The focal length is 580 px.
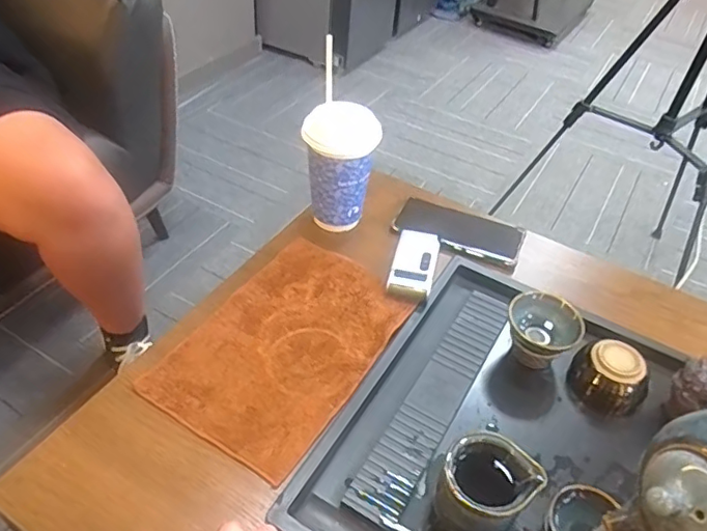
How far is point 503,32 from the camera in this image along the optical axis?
2.51m

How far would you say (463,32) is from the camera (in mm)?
2471

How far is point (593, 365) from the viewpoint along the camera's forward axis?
1.868ft

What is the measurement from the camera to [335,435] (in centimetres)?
52.4

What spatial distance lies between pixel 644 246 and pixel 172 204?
1.26 m

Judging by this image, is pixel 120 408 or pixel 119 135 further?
pixel 119 135

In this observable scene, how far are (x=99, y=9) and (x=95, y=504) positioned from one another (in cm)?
95.4

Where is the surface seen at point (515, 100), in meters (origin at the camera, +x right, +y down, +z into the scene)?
(0.588, -0.599, 2.092)

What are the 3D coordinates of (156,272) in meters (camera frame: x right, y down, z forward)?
(-0.461, 0.016, 1.349)

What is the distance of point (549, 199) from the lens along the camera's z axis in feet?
5.49

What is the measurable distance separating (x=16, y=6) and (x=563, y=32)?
7.182ft

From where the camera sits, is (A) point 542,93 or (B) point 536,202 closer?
(B) point 536,202

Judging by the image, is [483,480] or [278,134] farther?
[278,134]

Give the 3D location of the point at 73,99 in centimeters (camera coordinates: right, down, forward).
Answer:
(-55.2, -32.8, 113.7)

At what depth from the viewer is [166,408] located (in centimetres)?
53.0

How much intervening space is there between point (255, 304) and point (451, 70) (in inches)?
72.30

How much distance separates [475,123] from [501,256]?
1337 mm

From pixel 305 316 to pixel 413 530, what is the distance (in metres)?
0.24

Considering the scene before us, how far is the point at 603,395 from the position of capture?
0.57m

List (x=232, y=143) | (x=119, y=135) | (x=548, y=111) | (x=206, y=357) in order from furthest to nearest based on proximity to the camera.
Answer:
(x=548, y=111), (x=232, y=143), (x=119, y=135), (x=206, y=357)

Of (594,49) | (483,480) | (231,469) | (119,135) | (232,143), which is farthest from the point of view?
(594,49)

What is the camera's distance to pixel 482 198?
1.66 meters

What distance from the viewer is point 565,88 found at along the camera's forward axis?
2181 millimetres
